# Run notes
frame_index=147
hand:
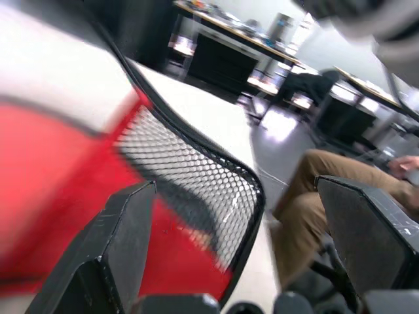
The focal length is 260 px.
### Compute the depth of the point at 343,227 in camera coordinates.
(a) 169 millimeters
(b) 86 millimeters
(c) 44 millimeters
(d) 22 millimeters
b

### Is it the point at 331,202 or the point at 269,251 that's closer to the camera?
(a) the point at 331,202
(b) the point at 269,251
a

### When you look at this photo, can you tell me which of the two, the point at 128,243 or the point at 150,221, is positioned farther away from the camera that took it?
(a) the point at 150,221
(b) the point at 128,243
a

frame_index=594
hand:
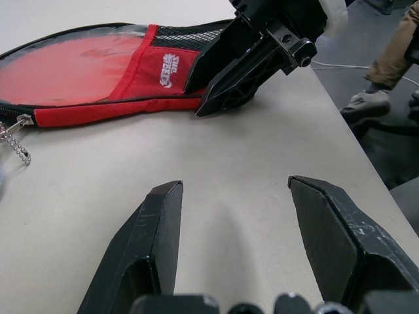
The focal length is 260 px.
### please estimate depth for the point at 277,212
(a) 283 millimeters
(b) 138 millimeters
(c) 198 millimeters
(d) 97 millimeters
b

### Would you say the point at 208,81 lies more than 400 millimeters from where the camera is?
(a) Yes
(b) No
b

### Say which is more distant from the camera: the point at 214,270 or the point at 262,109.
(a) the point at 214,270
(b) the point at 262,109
b

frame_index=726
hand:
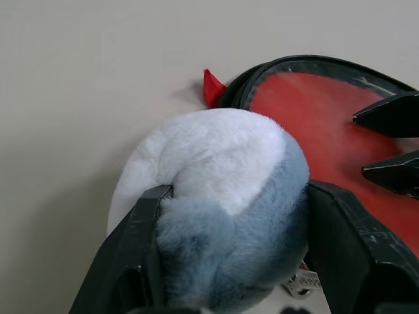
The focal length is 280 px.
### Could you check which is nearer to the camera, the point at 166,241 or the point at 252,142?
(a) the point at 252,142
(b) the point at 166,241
b

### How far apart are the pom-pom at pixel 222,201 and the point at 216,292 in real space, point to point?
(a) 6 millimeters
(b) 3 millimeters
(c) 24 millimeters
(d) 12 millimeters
c

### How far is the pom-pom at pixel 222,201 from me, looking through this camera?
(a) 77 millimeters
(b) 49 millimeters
a

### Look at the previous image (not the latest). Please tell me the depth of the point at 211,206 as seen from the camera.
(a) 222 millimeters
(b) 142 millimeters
b

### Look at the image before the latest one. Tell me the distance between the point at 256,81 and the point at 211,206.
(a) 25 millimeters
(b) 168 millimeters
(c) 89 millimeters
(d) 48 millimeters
c

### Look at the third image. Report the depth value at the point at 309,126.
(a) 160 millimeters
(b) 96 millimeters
a

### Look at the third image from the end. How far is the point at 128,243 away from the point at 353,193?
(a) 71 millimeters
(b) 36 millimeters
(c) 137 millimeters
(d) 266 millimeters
a

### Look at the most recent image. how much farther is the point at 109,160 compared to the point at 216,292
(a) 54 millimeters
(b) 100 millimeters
a

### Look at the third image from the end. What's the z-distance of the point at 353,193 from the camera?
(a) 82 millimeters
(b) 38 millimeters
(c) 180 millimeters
a

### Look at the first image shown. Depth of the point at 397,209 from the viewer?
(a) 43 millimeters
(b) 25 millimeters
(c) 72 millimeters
c

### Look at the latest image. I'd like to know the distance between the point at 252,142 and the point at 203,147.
16 millimeters

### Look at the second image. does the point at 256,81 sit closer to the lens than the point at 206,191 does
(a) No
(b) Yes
a

